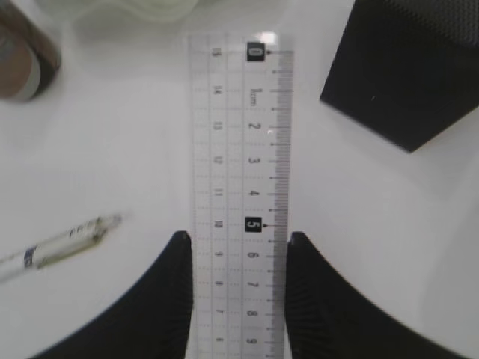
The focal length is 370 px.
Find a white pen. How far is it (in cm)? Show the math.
Pixel: (49, 252)
Opposite edges: (55, 236), (64, 258)
Size in pixels = √((64 − 55)² + (258 − 236)²) = 24 px
Physical size ≈ 1.7 cm
Depth = focal length × physical size / size in pixels = 370 × 1.7 / 24 = 26.2 cm
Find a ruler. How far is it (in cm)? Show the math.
Pixel: (240, 74)
Opposite edges: (193, 195), (287, 196)
Size in pixels = √((287 − 193)² + (196 − 195)²) = 94 px
Physical size ≈ 2.7 cm
Depth = focal length × physical size / size in pixels = 370 × 2.7 / 94 = 10.6 cm
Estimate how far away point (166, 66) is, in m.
0.274
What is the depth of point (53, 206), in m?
0.258
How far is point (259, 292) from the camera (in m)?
0.113
